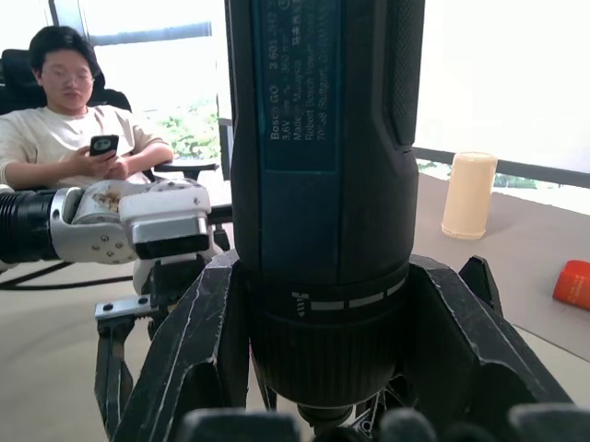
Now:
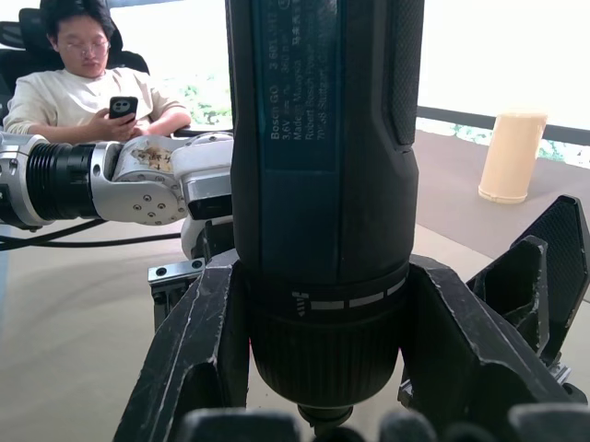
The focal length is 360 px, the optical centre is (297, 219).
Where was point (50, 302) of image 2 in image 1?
[7, 349]
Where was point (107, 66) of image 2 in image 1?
[89, 103]
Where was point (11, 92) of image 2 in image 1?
out of view
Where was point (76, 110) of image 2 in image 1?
[57, 147]
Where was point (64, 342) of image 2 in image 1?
[17, 391]
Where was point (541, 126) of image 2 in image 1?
[493, 168]
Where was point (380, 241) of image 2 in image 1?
on the gripper
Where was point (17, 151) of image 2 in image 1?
out of view
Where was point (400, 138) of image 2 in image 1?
on the gripper
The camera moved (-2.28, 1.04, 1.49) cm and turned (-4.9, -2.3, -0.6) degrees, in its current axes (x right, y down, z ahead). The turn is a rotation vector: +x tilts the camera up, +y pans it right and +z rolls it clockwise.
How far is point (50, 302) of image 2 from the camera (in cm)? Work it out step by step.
Match in image 1: (7, 349)
Lens distortion: too large to triangulate
Depth by eye ~ 28.2 cm
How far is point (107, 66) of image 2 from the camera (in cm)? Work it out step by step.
Match in image 1: (89, 103)
Lens distortion: small
With the camera's turn undone = (89, 103) rotated by (4.9, 2.3, 0.6) degrees = (103, 69)
Disparity in x = 103 - 107 = -4 px, too small to triangulate
Depth by eye ~ 123.1 cm
